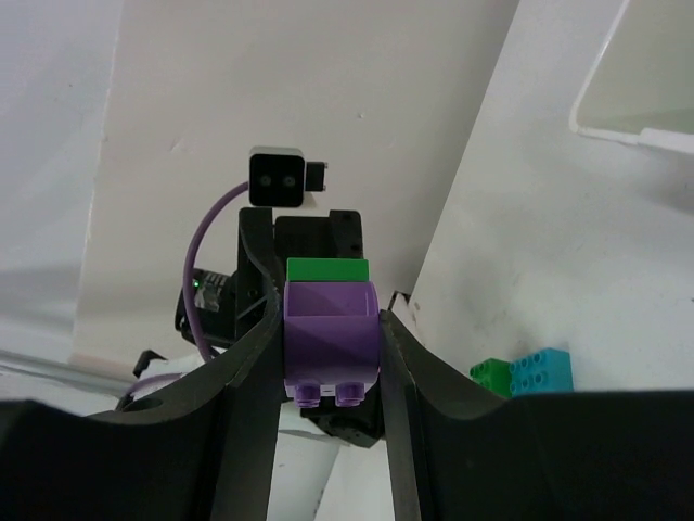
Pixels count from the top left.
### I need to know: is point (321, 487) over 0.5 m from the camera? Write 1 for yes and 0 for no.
1

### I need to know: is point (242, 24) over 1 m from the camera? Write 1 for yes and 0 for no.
0

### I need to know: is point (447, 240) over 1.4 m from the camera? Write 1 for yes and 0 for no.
0

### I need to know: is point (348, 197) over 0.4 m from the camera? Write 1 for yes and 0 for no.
1

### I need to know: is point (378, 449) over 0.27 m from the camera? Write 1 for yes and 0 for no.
1

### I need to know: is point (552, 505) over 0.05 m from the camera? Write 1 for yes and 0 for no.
0

